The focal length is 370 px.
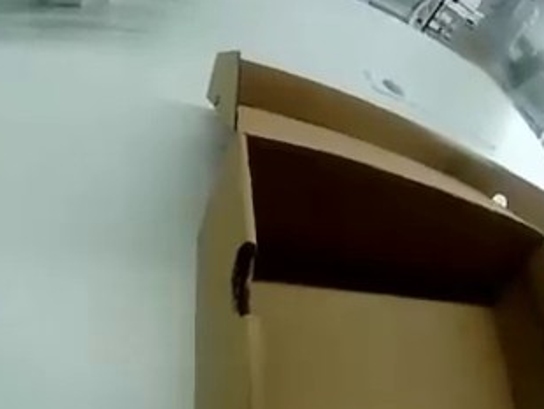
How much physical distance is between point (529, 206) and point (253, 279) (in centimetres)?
28.1

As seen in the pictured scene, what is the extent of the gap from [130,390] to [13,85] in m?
0.285

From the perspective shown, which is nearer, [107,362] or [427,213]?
[107,362]

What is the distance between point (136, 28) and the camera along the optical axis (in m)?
0.391

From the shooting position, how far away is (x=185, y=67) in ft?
1.193

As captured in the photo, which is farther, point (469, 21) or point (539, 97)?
point (469, 21)

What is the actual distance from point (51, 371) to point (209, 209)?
0.401 ft

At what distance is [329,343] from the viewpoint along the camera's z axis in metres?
0.219

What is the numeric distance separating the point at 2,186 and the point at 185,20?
0.344 meters

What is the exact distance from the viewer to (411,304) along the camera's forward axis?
0.877 feet

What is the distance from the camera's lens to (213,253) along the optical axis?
0.570 feet

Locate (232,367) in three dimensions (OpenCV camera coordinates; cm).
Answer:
(-1.3, 5.5, 11.6)

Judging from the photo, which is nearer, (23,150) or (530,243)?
(23,150)

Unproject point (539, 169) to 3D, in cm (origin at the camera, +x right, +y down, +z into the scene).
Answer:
(62.3, -10.6, 69.8)

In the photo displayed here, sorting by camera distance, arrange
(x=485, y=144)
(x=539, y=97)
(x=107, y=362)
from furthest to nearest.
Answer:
(x=539, y=97) → (x=485, y=144) → (x=107, y=362)

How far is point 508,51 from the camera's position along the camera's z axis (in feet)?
8.402

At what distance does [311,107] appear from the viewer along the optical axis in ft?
1.089

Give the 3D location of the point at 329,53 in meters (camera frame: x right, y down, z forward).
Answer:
(0.089, -0.234, 0.533)

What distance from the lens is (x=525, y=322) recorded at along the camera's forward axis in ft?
0.874

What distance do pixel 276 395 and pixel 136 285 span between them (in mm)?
102

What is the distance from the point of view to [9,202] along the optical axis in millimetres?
198

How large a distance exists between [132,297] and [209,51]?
31.4 centimetres

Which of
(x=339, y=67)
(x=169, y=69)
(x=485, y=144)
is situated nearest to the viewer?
(x=169, y=69)
